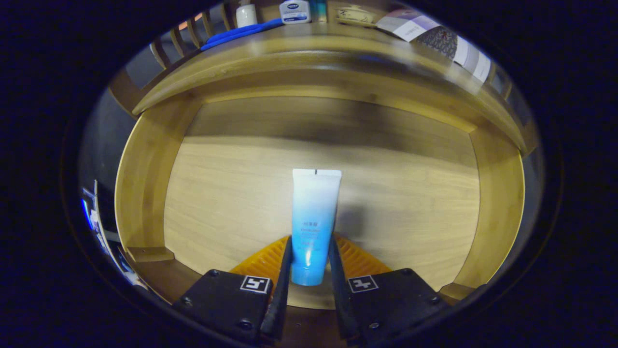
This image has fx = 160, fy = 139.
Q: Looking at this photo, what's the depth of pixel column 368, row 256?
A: 94 millimeters
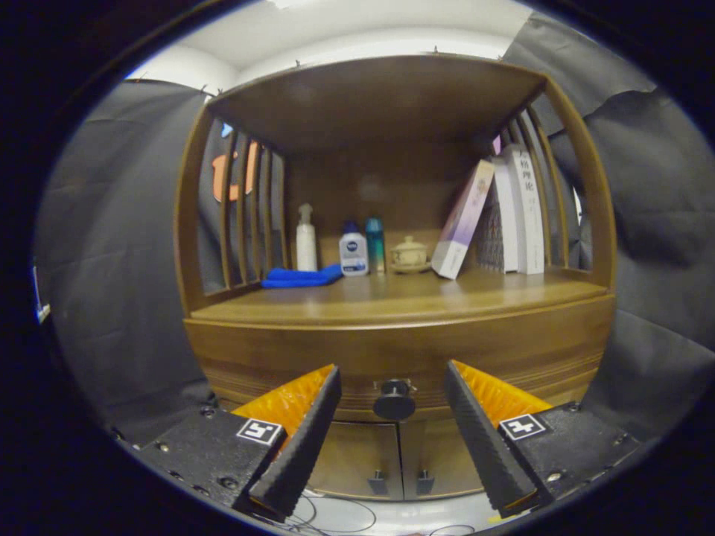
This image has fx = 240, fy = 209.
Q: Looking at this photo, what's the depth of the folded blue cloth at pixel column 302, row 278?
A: 437 millimeters
